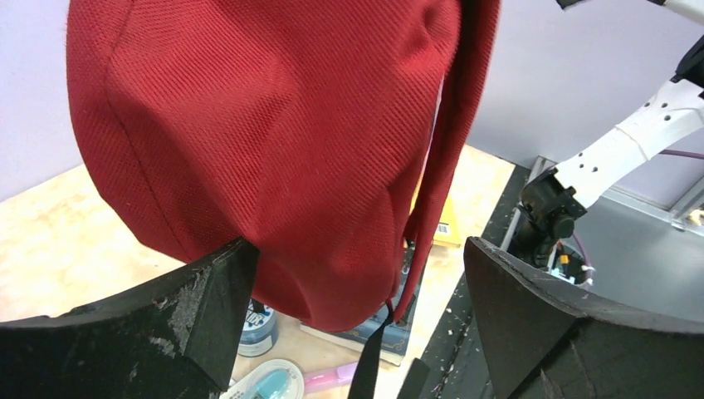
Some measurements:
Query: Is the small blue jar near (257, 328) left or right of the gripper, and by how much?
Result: Left by 0.119 m
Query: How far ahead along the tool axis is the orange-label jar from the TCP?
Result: Orange-label jar not found
